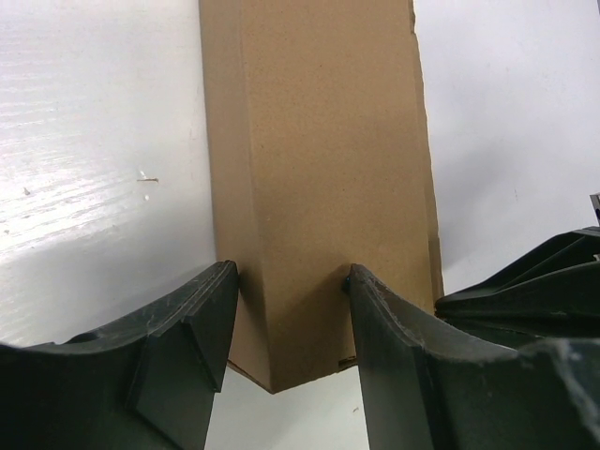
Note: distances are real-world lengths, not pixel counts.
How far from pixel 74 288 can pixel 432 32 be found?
11.23 inches

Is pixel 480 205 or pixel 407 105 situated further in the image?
pixel 480 205

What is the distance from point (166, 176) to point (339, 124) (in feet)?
0.263

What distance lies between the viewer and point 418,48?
263 millimetres

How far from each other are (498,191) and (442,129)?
8.4cm

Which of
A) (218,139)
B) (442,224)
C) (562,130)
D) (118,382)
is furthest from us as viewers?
(562,130)

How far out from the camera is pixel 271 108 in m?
0.142

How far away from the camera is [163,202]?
162 millimetres

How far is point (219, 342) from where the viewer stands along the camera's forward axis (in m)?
0.117

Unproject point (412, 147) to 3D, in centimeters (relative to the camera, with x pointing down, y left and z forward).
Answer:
(-4.0, -5.3, 17.9)

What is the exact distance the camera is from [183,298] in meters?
0.101

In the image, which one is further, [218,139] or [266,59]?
[218,139]

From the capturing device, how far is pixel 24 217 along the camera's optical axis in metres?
0.135

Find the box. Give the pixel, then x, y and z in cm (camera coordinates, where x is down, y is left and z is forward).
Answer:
(319, 169), at (-2.4, -0.6, 15.1)

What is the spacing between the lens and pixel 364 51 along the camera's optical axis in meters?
0.165

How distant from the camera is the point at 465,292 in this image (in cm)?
20.0

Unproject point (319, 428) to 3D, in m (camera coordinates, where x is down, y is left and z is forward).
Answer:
(0.111, -0.008, 0.201)

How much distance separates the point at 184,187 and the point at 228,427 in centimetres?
11.5
